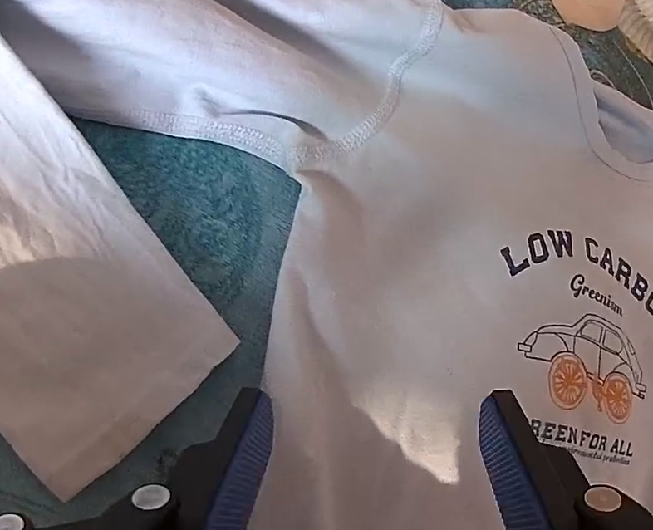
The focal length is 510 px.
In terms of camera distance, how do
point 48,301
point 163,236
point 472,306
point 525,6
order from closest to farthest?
point 48,301 → point 163,236 → point 472,306 → point 525,6

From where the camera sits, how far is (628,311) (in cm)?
22.9

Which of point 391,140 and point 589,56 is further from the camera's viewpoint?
point 589,56

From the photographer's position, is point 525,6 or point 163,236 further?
point 525,6

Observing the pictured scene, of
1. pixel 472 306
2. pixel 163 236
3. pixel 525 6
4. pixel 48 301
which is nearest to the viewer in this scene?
pixel 48 301

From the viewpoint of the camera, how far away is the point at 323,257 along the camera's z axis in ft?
0.594

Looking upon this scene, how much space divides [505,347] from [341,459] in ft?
0.273

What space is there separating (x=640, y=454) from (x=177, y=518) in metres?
0.239

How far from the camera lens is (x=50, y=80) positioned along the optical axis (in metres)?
0.154

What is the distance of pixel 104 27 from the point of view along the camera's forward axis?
0.150 m

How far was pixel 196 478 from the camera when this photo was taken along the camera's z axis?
0.085 m

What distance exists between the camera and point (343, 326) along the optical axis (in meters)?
0.181

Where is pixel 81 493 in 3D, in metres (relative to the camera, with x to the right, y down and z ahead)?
(-0.081, 0.073, 0.140)

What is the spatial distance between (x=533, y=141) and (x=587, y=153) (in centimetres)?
4.3

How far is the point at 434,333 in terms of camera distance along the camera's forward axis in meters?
0.193

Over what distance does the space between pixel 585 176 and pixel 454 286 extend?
0.106m

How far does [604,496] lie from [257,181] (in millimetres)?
155

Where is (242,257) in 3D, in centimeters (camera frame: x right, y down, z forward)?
(-3.0, -0.3, 17.9)

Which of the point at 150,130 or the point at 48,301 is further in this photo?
the point at 150,130

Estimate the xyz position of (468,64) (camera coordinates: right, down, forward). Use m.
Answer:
(0.063, -0.092, 0.213)

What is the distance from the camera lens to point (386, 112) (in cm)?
20.2

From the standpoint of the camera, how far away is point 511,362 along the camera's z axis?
19.9cm

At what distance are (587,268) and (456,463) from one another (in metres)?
0.115
